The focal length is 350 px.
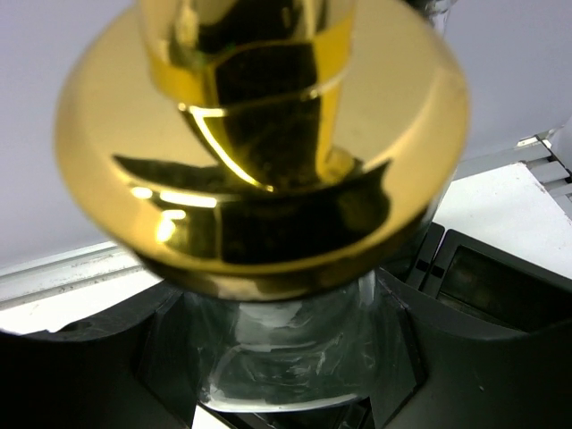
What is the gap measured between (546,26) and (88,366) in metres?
0.35

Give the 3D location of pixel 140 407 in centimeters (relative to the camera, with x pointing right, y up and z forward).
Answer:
(-3.2, -4.4, 7.8)

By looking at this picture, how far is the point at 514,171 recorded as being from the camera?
35.1 cm

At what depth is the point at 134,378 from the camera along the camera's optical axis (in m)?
0.07

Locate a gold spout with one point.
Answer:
(259, 135)

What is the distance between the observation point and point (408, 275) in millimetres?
222

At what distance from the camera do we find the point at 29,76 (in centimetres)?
19.6

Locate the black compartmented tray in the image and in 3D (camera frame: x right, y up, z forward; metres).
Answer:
(500, 278), at (0.146, -0.044, 0.233)

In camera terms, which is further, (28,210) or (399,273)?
(28,210)

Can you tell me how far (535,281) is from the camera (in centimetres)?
21.6

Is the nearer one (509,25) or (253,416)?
(253,416)

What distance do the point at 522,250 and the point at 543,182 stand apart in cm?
10.2

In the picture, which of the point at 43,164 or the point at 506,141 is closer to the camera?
the point at 43,164

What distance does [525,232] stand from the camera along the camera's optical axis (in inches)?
12.36

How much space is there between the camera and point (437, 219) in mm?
329

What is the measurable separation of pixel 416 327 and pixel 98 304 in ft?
1.02

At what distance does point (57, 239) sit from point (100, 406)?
0.31m

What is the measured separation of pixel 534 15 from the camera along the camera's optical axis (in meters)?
0.25

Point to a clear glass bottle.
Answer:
(286, 349)

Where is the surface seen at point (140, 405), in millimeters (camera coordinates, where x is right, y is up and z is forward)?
(-32, -43, 78)
